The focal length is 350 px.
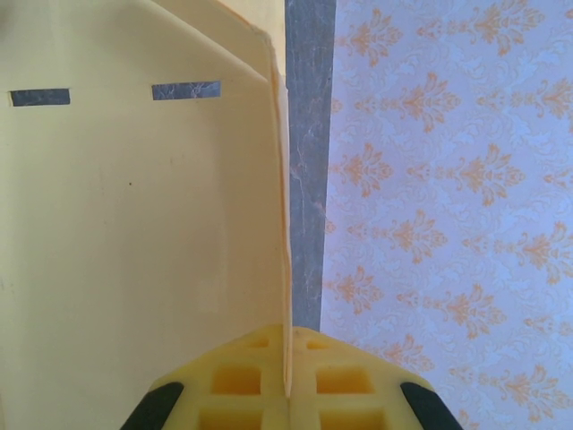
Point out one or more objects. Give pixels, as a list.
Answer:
- upright panel (285, 269)

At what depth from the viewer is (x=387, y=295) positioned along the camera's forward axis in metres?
0.403

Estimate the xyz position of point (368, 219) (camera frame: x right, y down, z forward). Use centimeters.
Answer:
(9.0, 0.8, 40.3)

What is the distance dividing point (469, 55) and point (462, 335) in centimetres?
28.7

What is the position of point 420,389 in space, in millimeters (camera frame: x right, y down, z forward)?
(23, 32, 62)

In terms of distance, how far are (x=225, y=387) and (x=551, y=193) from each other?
0.357m

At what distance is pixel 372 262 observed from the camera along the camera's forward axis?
40.6cm

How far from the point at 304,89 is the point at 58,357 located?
270mm

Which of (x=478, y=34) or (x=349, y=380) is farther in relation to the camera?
(x=478, y=34)

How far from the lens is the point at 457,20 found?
0.339 m

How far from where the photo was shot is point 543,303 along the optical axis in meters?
0.330

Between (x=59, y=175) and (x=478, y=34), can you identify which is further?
(x=478, y=34)

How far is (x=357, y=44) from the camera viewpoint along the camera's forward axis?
0.386 metres

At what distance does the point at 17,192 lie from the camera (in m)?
0.126

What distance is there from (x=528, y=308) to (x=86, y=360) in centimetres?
37.2

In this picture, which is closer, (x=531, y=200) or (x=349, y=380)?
(x=349, y=380)

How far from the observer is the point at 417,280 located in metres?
0.386

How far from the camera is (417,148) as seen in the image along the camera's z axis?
37.1 centimetres
